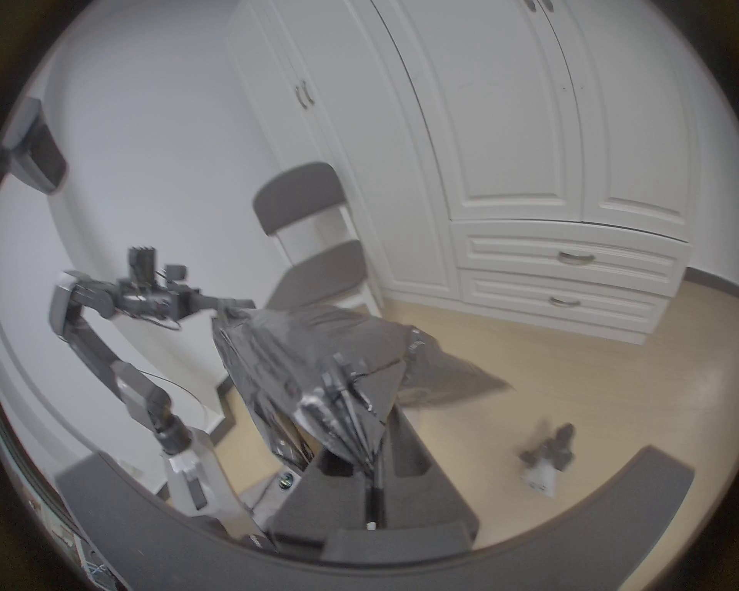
measured distance the spot at pixel column 409, row 264 to the spot at pixel column 511, row 341 (centimetres)	52.8
the spot at pixel column 409, row 264 camera range (centimetres)	87.1
the spot at pixel column 392, row 188 z-depth (centimetres)	65.9
depth to the spot at pixel column 542, row 390 (centimetres)	48.4
